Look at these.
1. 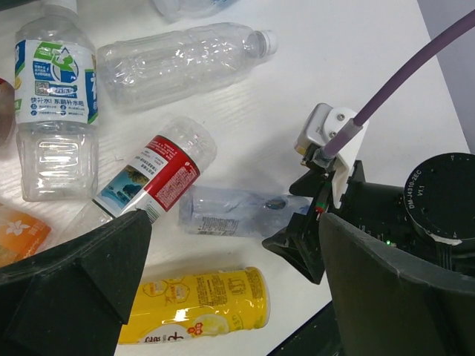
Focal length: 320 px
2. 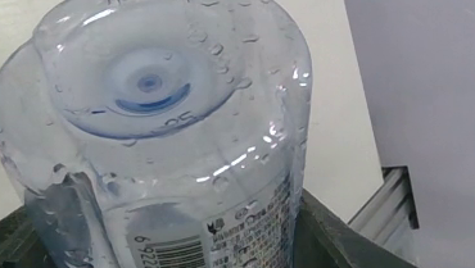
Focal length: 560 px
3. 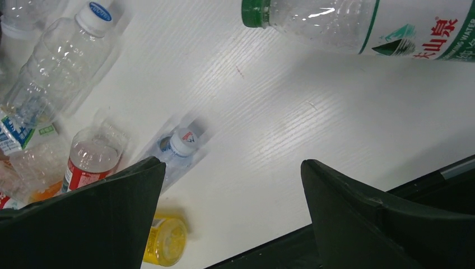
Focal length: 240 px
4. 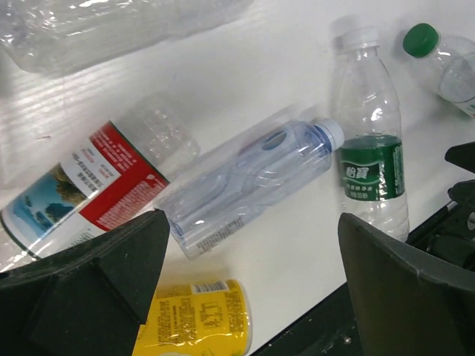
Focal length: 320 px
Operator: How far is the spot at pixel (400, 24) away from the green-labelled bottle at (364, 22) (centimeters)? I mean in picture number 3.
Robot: approx. 2.2cm
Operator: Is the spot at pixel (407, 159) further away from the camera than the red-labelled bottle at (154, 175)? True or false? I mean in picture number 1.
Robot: true
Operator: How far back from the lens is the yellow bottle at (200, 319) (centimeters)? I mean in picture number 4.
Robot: approx. 25.9cm
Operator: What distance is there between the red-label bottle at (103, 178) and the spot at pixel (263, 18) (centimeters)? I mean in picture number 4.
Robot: approx. 19.8cm
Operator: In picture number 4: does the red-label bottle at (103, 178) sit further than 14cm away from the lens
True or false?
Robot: true
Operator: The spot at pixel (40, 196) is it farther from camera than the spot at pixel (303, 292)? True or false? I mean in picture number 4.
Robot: false
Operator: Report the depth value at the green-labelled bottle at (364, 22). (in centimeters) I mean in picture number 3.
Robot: approx. 16.8cm
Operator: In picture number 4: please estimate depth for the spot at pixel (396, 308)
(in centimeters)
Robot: approx. 7.9cm
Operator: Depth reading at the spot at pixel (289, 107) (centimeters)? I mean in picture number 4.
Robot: approx. 32.0cm
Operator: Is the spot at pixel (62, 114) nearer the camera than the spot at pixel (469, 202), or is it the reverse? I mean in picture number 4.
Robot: the spot at pixel (469, 202)
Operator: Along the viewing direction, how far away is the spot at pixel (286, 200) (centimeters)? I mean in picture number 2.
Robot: approx. 10.6cm
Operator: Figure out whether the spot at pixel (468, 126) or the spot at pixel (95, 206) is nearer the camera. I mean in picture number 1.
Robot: the spot at pixel (95, 206)
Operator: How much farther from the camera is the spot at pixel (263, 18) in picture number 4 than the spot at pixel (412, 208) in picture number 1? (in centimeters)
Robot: 9.1cm
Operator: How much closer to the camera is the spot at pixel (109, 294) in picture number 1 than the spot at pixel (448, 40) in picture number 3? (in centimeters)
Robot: 5.2cm
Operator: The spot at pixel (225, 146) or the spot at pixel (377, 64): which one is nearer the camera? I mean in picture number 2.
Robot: the spot at pixel (225, 146)
